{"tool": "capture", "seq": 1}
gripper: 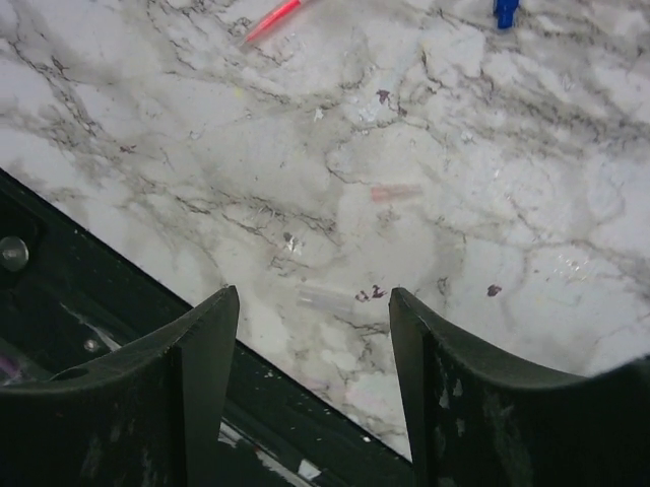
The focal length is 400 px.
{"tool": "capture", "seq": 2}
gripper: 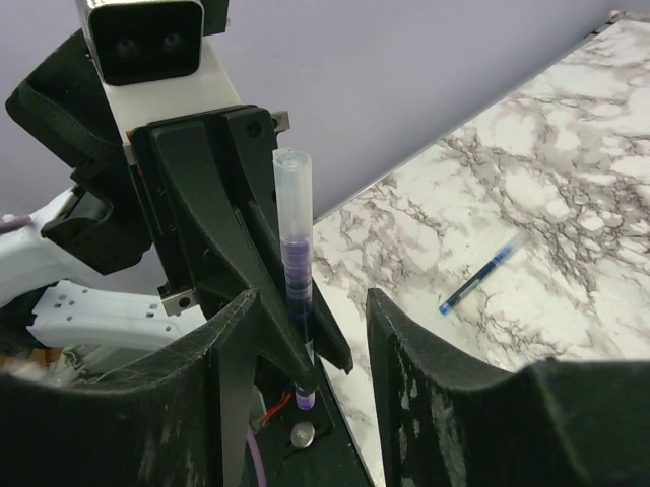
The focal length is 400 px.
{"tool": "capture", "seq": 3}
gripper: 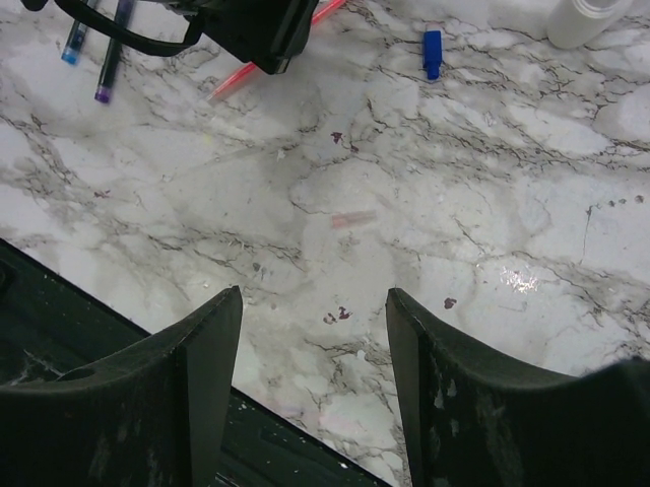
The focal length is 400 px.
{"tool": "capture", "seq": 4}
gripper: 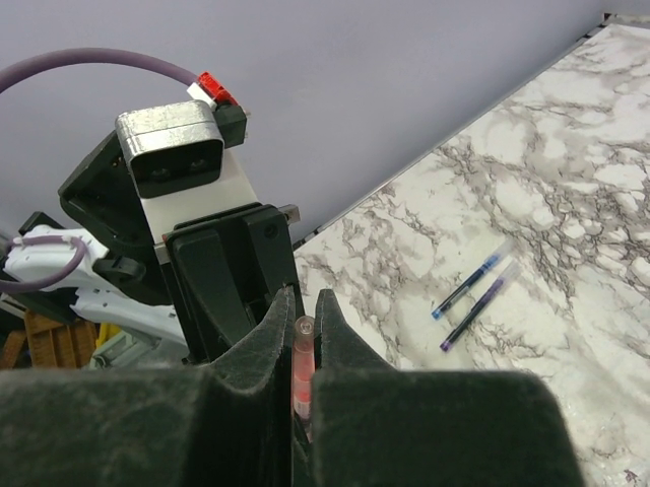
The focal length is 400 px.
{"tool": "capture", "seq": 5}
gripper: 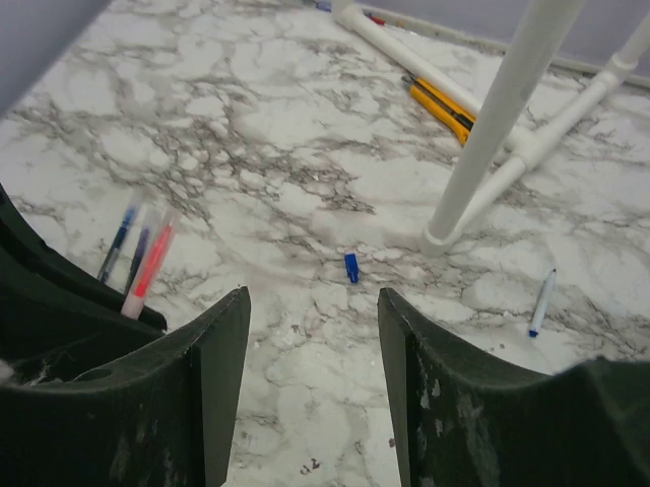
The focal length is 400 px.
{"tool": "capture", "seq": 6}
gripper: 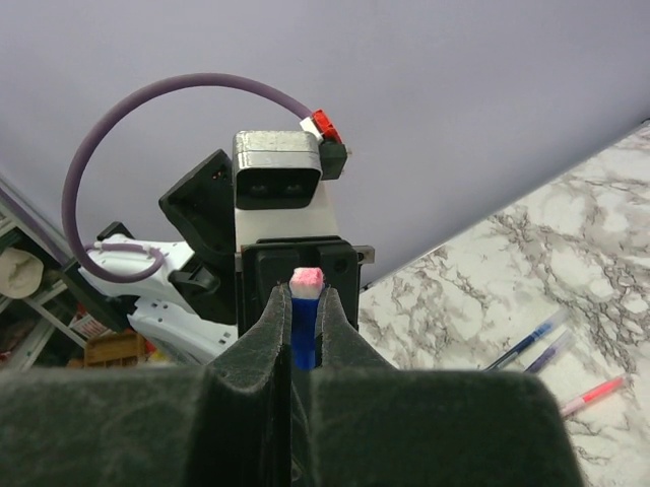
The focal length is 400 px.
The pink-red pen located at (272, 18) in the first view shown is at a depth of 27 cm.
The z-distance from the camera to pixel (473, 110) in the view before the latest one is 53 cm.
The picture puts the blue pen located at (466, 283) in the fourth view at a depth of 51 cm.
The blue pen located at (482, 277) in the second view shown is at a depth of 47 cm.
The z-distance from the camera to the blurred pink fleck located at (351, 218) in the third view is 30 cm.
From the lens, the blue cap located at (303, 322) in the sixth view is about 13 cm away.
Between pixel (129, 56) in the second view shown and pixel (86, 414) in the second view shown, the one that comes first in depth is pixel (86, 414) in the second view shown.
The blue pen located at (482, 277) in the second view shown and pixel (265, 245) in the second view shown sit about 37 cm from each other.
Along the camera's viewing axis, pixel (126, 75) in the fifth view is 60 cm out.
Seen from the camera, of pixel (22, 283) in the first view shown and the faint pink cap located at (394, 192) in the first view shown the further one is pixel (22, 283) in the first view shown.
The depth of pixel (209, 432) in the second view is 9 cm.
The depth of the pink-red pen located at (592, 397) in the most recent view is 41 cm.
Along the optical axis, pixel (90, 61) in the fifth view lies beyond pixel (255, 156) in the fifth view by 8 cm.
